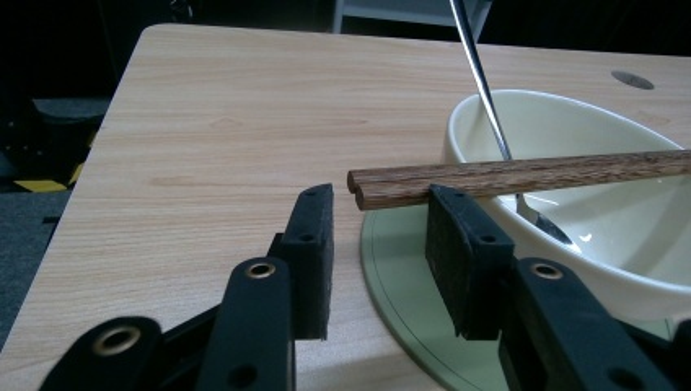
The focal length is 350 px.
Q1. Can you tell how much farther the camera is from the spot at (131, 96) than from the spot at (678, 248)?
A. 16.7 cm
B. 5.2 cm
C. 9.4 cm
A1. C

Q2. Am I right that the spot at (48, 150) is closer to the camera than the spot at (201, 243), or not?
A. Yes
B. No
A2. B

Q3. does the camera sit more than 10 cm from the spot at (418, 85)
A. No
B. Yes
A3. B

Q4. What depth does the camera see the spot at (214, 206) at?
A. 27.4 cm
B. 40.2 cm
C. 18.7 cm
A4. C

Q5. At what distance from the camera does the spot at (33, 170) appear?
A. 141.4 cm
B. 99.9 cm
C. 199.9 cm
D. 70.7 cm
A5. B

